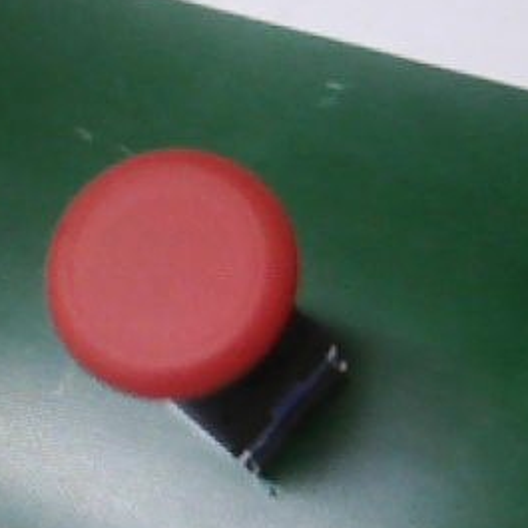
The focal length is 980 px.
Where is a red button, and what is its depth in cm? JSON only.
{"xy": [170, 273], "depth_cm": 14.0}
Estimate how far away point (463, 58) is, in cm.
30.6
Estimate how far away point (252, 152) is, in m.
0.228
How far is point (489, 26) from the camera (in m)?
0.308
